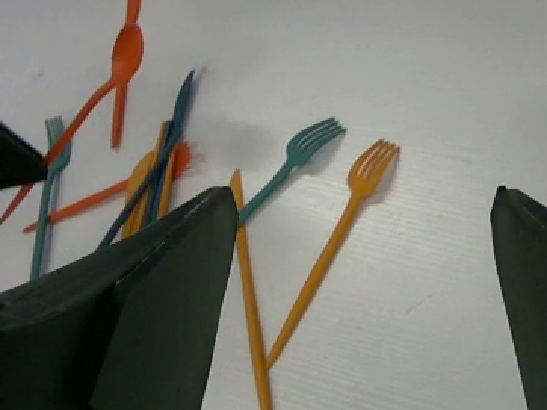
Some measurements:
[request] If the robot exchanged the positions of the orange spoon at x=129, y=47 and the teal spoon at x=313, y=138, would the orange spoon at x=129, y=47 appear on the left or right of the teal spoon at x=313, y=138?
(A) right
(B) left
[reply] A
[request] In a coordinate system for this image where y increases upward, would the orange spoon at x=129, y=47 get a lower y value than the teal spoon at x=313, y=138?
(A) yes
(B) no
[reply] B
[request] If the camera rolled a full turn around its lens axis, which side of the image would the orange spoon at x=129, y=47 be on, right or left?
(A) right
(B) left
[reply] B
